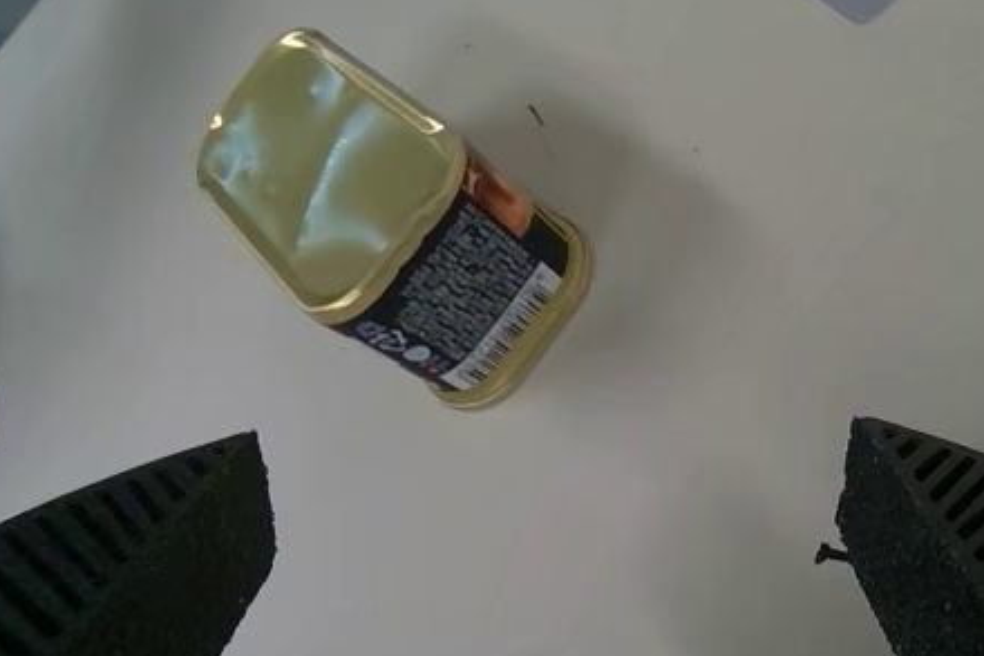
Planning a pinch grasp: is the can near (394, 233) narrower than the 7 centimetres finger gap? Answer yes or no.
yes
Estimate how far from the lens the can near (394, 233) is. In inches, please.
7.1 inches from the camera.
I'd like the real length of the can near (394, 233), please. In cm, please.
Around 10.4 centimetres long.
